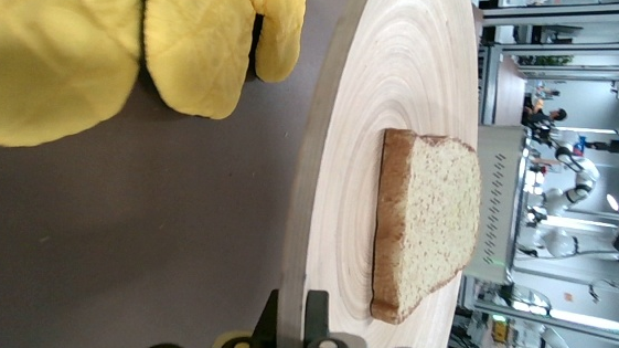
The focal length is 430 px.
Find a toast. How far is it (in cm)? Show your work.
Pixel: (430, 221)
Edge pixels: (419, 303), (434, 136)
Apparent span = √((434 − 419)² + (303 − 136)²) = 168 px
True span ≈ 10.3 cm
Distance = focal length × true span / apparent span = 430 × 10.3 / 168 = 26.4 cm
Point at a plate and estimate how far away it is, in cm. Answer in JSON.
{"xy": [407, 53], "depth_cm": 23.2}
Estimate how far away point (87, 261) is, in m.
0.21
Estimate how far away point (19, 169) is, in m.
0.18
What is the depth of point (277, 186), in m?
0.36
